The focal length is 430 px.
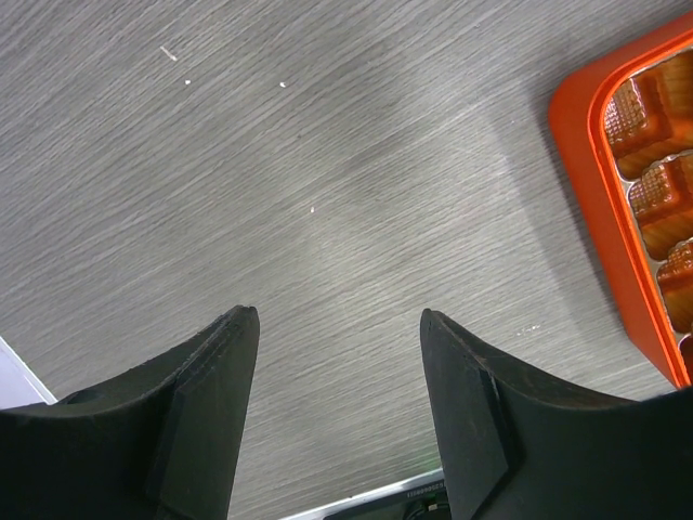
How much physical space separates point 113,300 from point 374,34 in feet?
0.809

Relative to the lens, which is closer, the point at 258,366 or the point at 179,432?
the point at 179,432

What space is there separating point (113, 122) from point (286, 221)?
0.394ft

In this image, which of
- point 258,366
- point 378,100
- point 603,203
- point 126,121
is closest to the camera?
point 603,203

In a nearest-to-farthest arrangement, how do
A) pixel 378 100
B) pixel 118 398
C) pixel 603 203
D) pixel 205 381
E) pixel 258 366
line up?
pixel 118 398, pixel 205 381, pixel 603 203, pixel 378 100, pixel 258 366

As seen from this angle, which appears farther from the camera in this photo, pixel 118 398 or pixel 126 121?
pixel 126 121

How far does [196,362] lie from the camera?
9.3 cm

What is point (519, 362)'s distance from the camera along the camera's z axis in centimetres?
9.4

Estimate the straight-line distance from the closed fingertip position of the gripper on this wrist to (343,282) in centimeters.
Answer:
12.6

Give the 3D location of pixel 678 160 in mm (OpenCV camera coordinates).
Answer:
(170, -52, 216)

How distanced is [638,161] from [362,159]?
0.137 metres

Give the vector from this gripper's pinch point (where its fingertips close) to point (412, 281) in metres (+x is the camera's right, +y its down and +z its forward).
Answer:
(0.044, -0.006, 0.120)

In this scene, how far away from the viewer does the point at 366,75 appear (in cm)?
23.0

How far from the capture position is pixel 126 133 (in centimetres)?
25.7

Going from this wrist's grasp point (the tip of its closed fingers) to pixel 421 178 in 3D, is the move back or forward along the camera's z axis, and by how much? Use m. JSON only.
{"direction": "forward", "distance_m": 0.096}

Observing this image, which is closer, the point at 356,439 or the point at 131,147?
the point at 131,147

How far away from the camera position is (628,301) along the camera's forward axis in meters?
0.231

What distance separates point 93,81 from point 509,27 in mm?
235

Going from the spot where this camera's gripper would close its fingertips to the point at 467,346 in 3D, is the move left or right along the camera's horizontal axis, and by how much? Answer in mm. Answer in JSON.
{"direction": "right", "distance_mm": 33}

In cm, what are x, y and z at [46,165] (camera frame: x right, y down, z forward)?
(-19.4, -6.3, 27.0)

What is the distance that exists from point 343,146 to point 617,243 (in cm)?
15.0

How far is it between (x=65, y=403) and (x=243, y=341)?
0.063 meters

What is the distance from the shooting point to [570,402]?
66 mm

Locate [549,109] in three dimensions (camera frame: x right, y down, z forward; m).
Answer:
(0.107, -0.081, 0.223)

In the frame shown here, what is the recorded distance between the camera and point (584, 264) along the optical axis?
0.252 m

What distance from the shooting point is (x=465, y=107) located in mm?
229

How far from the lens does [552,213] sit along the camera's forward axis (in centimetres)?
24.4
